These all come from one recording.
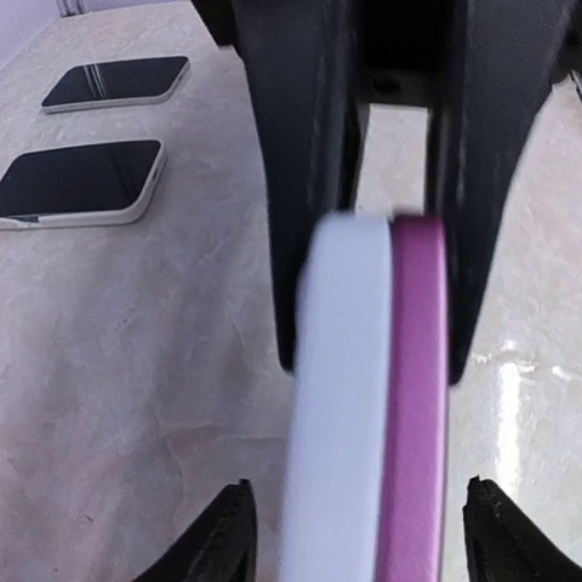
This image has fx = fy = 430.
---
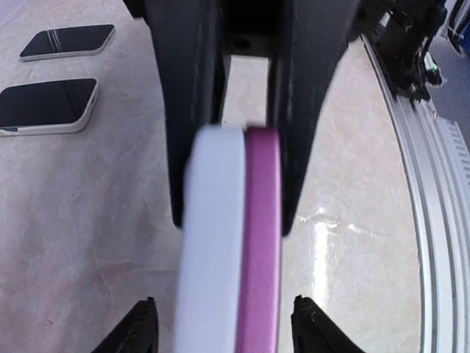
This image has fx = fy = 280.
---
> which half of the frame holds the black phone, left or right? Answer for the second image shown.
left
